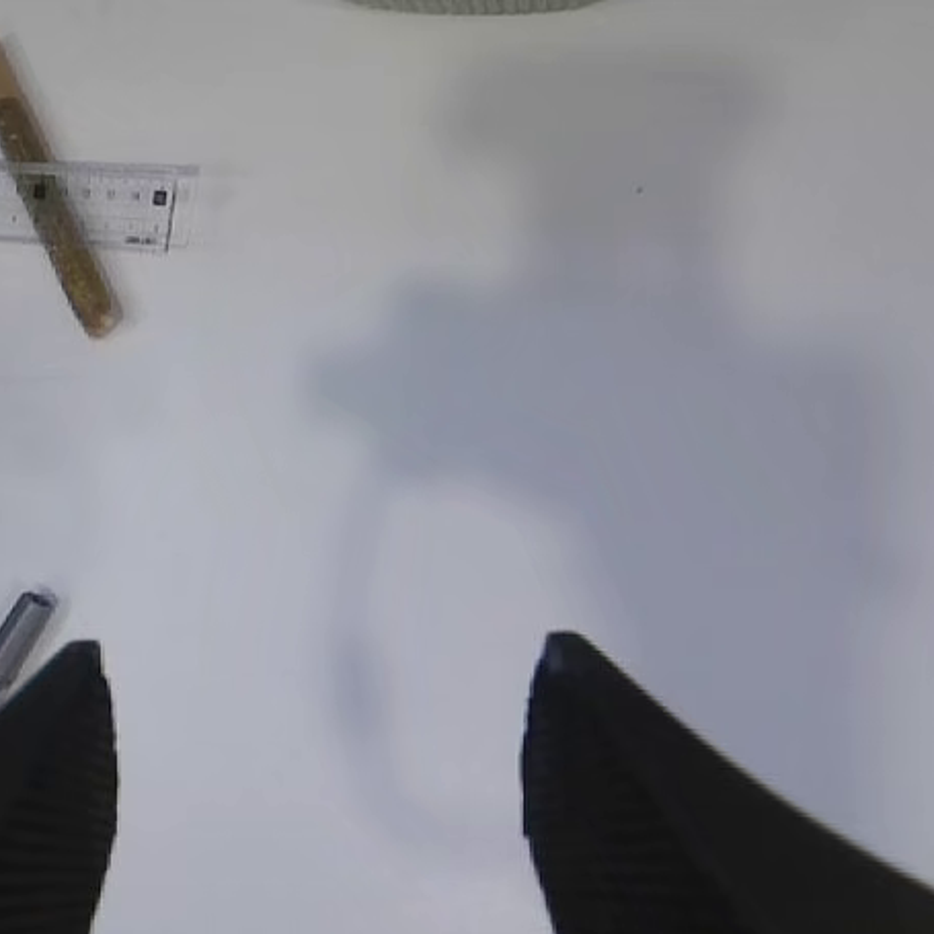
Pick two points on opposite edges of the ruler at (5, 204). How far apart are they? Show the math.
Actual span ≈ 2.8 cm
Edge pixels: (5, 238), (7, 162)
Span in pixels = √((7 − 5)² + (238 − 162)²) = 76 px
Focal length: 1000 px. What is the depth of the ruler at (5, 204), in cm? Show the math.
Depth = focal length × actual span ÷ span in pixels = 1000 × 2.8 ÷ 76 = 36.8 cm
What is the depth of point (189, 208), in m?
0.368
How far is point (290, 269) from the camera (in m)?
0.356
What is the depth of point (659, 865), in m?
0.079
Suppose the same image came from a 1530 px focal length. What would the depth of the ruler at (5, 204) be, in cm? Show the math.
Depth = focal length × actual span ÷ span in pixels = 1530 × 2.8 ÷ 76 = 56.4 cm
